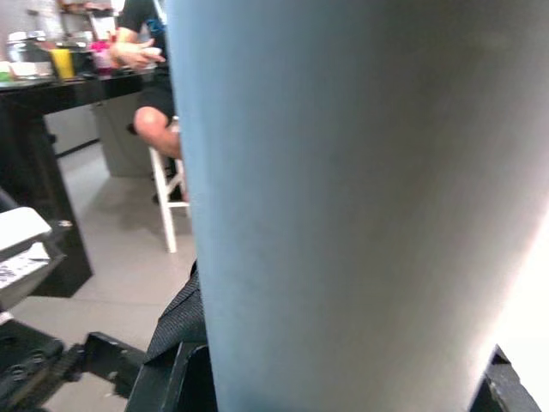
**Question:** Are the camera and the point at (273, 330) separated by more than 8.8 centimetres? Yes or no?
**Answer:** no

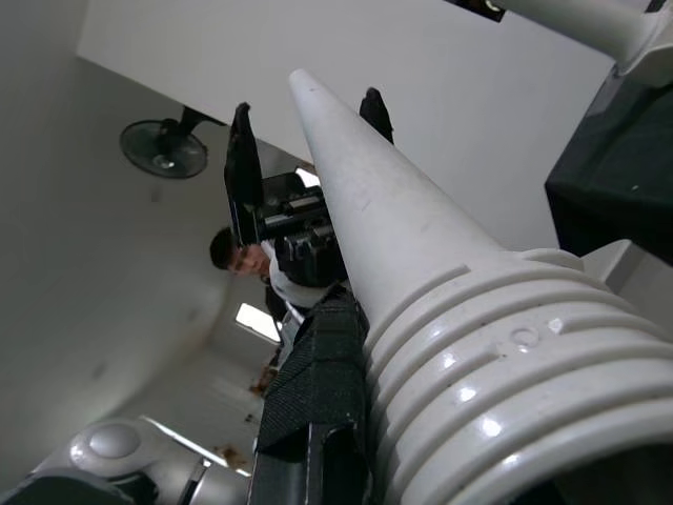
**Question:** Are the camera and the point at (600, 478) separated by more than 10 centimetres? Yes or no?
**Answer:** no

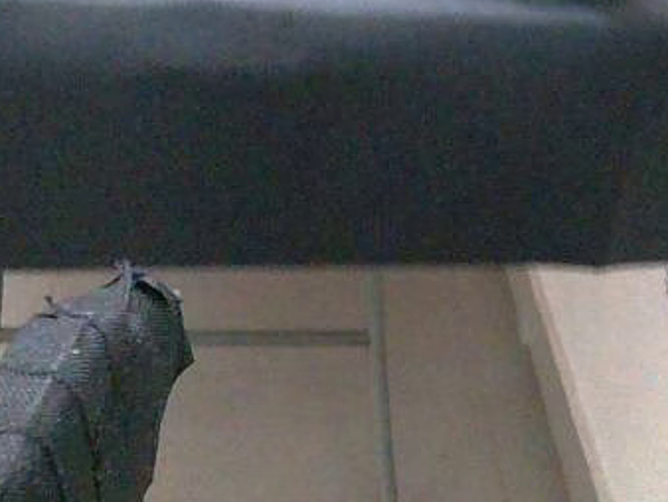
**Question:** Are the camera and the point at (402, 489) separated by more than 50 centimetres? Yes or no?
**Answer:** yes

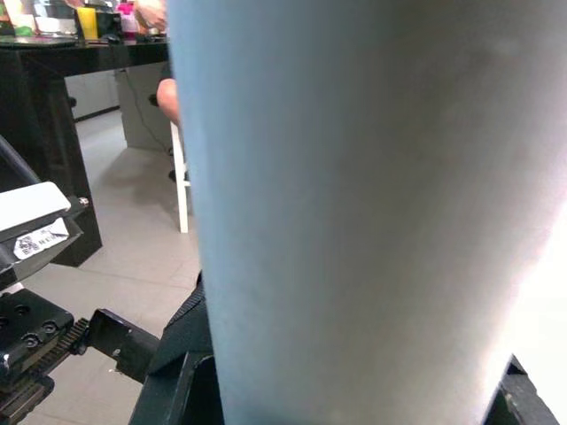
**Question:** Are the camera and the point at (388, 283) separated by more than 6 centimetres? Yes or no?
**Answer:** no

